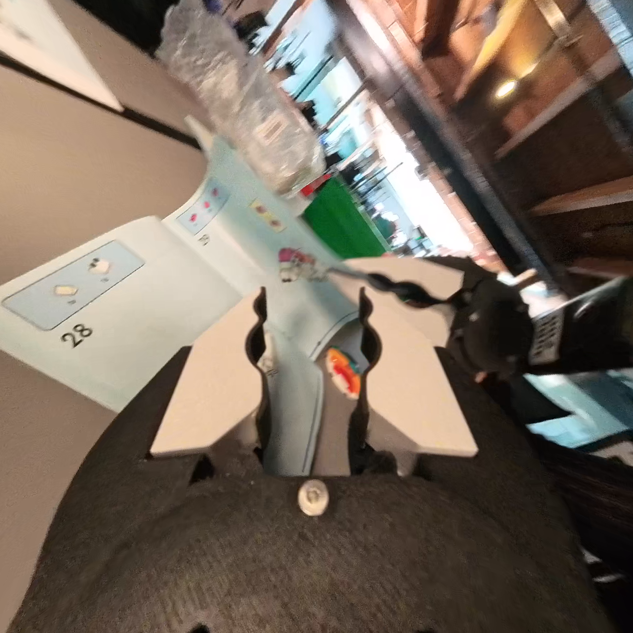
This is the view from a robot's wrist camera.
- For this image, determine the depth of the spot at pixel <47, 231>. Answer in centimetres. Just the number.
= 12.7
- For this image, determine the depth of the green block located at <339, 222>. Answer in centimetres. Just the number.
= 53.1
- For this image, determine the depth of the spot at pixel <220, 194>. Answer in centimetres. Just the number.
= 22.8
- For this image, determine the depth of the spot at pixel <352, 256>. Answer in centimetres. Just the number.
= 53.3
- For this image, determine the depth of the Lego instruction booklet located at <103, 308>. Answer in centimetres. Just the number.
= 12.8
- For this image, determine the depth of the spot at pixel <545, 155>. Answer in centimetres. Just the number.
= 418.8
